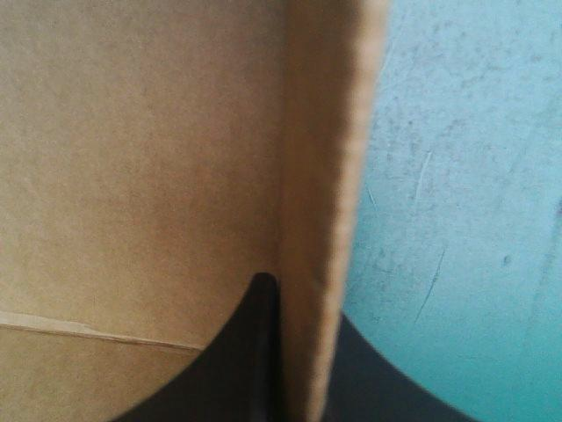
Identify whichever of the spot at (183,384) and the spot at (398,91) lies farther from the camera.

The spot at (398,91)

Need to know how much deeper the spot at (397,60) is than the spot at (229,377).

About 0.148 metres

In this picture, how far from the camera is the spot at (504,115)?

About 0.219 metres

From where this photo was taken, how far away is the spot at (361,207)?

About 0.227 metres

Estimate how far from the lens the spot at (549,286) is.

About 0.224 metres

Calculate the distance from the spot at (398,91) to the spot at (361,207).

About 0.062 metres

